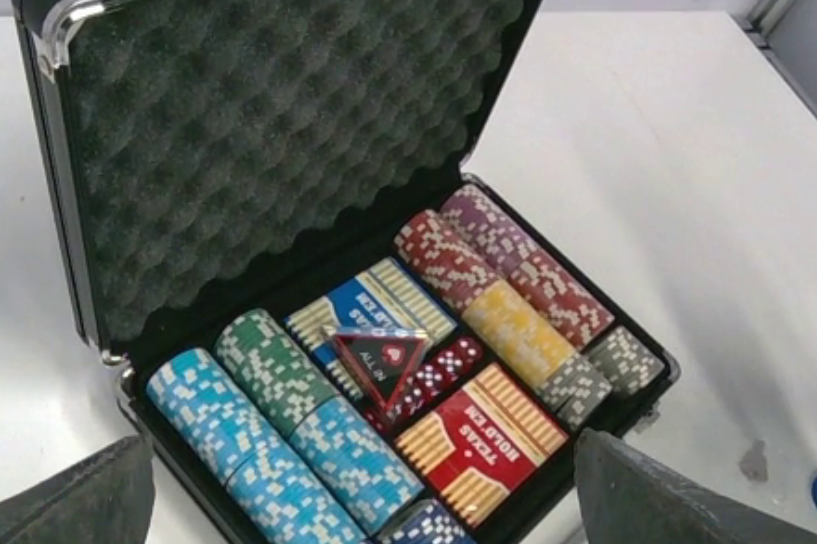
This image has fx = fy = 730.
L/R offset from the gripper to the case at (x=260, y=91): left 4.7cm
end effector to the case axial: 21.6cm
